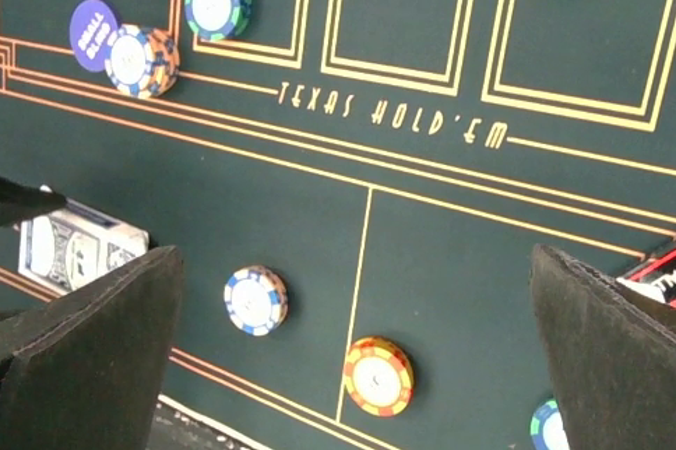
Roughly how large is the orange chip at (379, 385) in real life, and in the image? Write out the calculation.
True size ≈ 4.4 cm
Edges: (379, 337), (379, 415)
Size in the image = 415 − 337 = 78 px
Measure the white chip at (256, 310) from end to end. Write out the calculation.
True size ≈ 4.3 cm
Edges: (256, 266), (256, 336)
Size in the image = 336 − 266 = 70 px
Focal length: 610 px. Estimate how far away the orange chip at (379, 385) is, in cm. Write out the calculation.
Depth = focal length × true size ÷ size in the image = 610 × 4.4 ÷ 78 = 34.4 cm
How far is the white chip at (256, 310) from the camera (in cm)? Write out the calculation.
Depth = focal length × true size ÷ size in the image = 610 × 4.3 ÷ 70 = 37.5 cm
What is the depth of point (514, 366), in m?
0.310
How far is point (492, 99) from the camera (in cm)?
29.4
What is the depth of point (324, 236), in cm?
35.0
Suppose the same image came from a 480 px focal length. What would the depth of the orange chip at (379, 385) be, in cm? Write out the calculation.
Depth = focal length × true size ÷ size in the image = 480 × 4.4 ÷ 78 = 27.1 cm
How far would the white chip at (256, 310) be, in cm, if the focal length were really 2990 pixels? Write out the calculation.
Depth = focal length × true size ÷ size in the image = 2990 × 4.3 ÷ 70 = 183.7 cm
